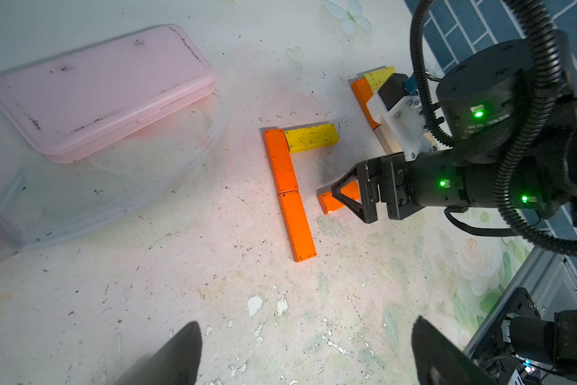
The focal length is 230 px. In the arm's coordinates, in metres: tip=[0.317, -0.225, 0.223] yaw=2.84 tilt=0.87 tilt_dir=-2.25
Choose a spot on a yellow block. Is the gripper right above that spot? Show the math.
Yellow block: at (312, 137)
Spot straight below the gripper: (236, 292)
Gap right in the image ~ 0.093 m
Gap up in the image ~ 0.203 m
Image right, in the arm's axes = (cos(yaw), sin(yaw)) = (cos(2.84), sin(2.84)) = (-0.955, 0.297)
Image up, in the arm's axes = (-sin(yaw), cos(yaw)) = (-0.297, -0.955)
Move = gap right * image right + gap up * image up = 0.093 * (-0.955, 0.297) + 0.203 * (-0.297, -0.955) = (-0.149, -0.166) m
Goal = tip + move = (0.317, -0.225) + (-0.149, -0.166) = (0.168, -0.391) m
Distance to move = sqrt((-0.149)**2 + (-0.166)**2) = 0.223 m
Lined up (within 0.02 m)? 0.223 >= 0.02, so no
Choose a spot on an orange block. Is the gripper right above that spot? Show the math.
Orange block: at (291, 206)
Spot straight below the gripper: (236, 292)
Gap right in the image ~ 0.062 m
Gap up in the image ~ 0.099 m
Image right, in the arm's axes = (cos(yaw), sin(yaw)) = (cos(2.84), sin(2.84)) = (-0.955, 0.297)
Image up, in the arm's axes = (-sin(yaw), cos(yaw)) = (-0.297, -0.955)
Move = gap right * image right + gap up * image up = 0.062 * (-0.955, 0.297) + 0.099 * (-0.297, -0.955) = (-0.089, -0.076) m
Goal = tip + move = (0.317, -0.225) + (-0.089, -0.076) = (0.228, -0.301) m
Distance to move = sqrt((-0.089)**2 + (-0.076)**2) = 0.117 m
Lined up (within 0.02 m)? 0.117 >= 0.02, so no
